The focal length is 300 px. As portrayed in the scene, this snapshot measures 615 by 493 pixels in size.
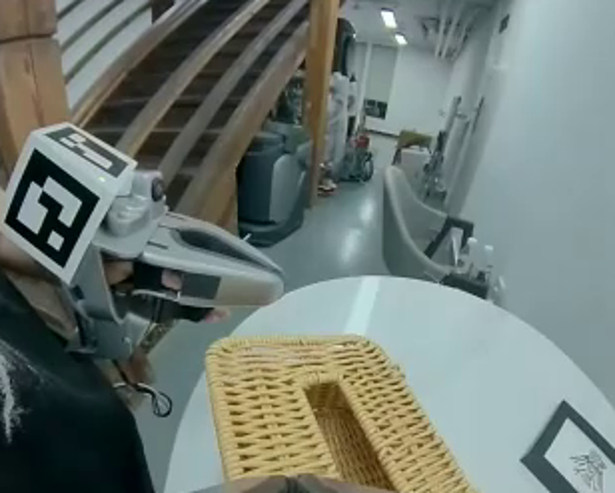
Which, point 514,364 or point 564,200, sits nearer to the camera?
point 514,364

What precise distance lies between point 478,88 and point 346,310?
130.16 inches

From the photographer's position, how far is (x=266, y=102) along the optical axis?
180.2 centimetres

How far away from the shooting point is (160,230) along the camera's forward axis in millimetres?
204

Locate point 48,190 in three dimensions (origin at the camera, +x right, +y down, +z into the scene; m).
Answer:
(-0.137, -0.038, 0.138)

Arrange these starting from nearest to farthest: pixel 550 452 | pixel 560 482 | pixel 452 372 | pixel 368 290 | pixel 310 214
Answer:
pixel 560 482
pixel 550 452
pixel 452 372
pixel 368 290
pixel 310 214

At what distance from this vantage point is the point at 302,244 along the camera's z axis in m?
2.148

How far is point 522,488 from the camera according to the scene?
19.4 cm

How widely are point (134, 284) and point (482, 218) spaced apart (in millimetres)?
1900

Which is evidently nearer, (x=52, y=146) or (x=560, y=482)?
(x=52, y=146)

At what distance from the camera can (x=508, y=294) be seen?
101.4 centimetres

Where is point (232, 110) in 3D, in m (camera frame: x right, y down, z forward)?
(-0.382, -0.727, 1.592)

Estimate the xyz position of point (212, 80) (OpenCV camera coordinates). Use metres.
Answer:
(-0.556, -1.032, 1.798)

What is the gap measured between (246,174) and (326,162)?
4.328ft

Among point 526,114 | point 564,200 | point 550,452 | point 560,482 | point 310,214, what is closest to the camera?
point 560,482

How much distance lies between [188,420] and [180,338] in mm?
1204

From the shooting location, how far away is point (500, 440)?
0.795ft

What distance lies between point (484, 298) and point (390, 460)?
2.399ft

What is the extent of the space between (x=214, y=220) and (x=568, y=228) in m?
1.465

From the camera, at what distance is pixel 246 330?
0.354 m

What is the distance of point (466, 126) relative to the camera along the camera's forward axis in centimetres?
308.2

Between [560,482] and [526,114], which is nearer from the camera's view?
[560,482]

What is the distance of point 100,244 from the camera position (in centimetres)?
15.3
